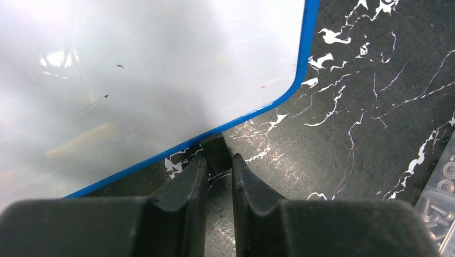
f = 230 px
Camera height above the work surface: 16.0 cm
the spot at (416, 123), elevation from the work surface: 0.0 cm
